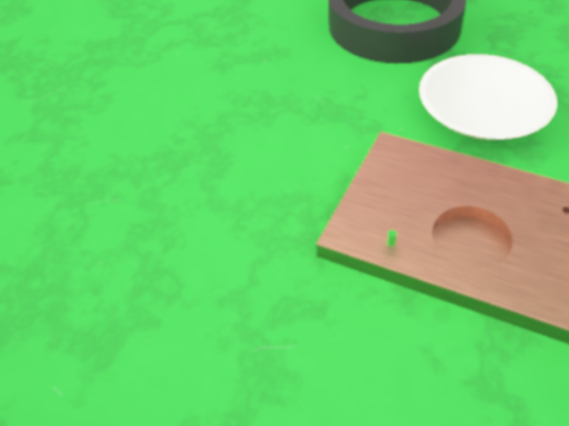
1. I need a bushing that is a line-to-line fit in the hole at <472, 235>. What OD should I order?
3.8 centimetres
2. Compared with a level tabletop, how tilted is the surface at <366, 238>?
0 deg
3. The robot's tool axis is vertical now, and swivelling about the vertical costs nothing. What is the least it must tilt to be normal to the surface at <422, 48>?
90 deg
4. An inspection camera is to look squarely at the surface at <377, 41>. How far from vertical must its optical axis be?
90 deg
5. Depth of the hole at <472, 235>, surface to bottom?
0.8 centimetres
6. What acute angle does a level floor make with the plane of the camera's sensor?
41 deg
